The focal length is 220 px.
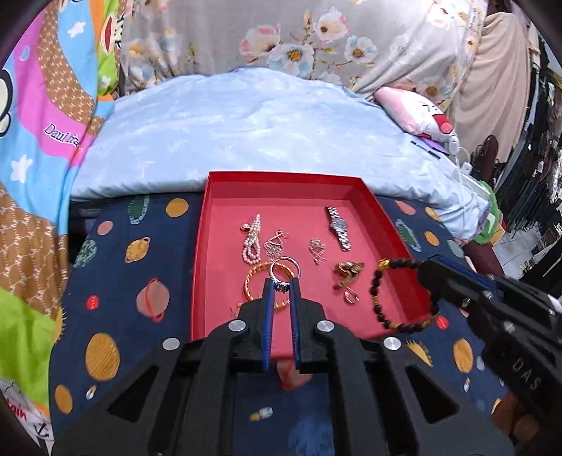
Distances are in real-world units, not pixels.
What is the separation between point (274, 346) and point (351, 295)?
0.353ft

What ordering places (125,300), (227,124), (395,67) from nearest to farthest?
(125,300) < (227,124) < (395,67)

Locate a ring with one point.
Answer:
(285, 270)

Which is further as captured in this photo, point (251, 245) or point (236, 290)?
point (251, 245)

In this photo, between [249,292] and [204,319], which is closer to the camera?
[204,319]

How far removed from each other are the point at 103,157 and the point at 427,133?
112.9 cm

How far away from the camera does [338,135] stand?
499mm

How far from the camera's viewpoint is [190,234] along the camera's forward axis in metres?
0.265

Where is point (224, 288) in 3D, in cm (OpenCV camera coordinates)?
(-6.1, 6.5, 22.1)

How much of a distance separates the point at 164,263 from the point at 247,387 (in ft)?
0.545

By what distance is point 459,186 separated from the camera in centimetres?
49.7

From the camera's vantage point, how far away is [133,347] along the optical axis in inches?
6.06

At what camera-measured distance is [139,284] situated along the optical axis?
203 mm

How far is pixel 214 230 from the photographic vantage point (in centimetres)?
27.2

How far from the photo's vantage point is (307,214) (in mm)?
320

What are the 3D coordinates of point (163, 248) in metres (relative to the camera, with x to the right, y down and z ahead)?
(-0.149, 0.026, 0.242)

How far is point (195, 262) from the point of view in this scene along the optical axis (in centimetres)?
18.2

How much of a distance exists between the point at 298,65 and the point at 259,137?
724 mm

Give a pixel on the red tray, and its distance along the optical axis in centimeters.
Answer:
(374, 225), 29.9 centimeters
